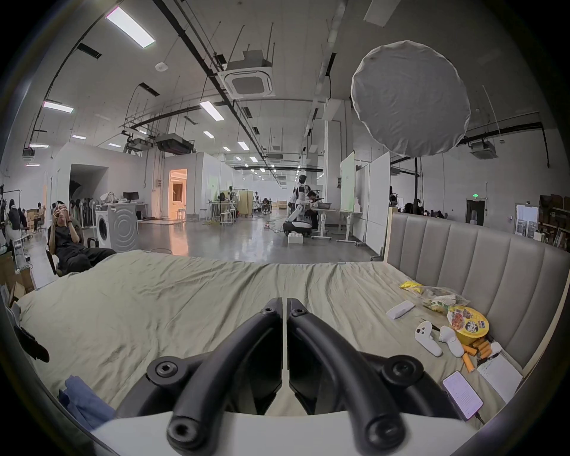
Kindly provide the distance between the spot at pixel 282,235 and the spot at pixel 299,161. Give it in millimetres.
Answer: Roughly 4272 millimetres in a straight line.
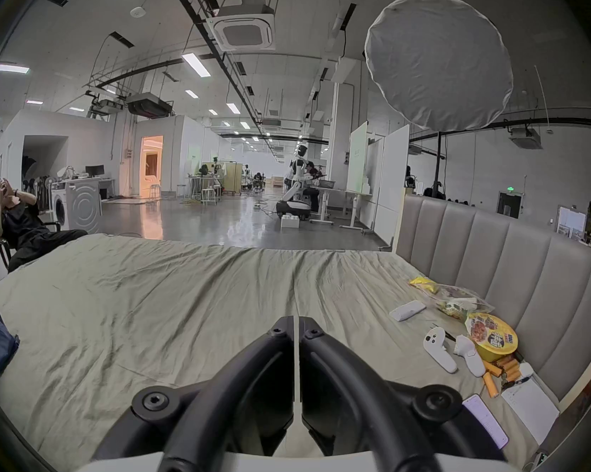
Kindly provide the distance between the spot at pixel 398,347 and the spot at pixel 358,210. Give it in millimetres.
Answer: Roughly 4121 millimetres in a straight line.
